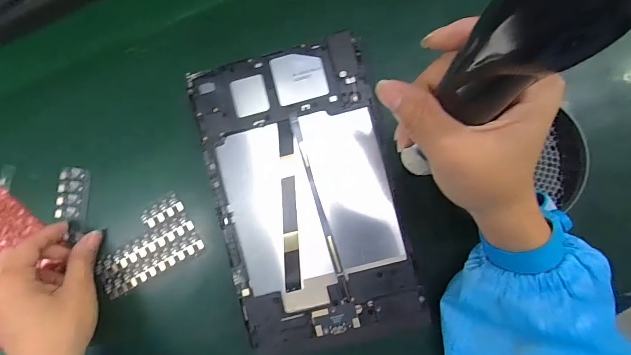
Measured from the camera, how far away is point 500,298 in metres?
0.24

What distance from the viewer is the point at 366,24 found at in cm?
32.5

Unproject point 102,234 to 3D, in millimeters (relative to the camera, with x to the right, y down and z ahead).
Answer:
(-197, 53, 323)

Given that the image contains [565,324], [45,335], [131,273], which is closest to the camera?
[565,324]

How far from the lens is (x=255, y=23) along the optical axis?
34.3 cm

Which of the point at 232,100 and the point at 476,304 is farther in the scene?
the point at 232,100

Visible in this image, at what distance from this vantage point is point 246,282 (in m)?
0.29

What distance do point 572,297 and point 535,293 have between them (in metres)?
0.02

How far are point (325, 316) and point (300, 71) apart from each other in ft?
0.68

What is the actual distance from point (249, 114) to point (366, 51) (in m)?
0.12

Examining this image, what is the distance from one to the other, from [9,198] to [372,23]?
37.1 centimetres

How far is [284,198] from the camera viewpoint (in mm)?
296

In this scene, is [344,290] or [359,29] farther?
[359,29]

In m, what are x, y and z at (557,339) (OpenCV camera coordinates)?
(0.159, 0.107, 0.232)

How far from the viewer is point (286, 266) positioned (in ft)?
0.96

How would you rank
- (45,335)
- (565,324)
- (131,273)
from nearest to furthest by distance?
(565,324) → (45,335) → (131,273)

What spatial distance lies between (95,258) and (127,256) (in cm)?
2.6

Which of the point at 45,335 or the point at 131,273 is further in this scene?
the point at 131,273

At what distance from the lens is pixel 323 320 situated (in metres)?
0.29

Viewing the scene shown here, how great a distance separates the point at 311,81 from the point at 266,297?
186 millimetres

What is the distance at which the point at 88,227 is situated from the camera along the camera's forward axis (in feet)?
1.07

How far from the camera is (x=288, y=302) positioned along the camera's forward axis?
0.963 feet

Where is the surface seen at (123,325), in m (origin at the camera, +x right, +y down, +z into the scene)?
(-0.190, 0.146, 0.341)
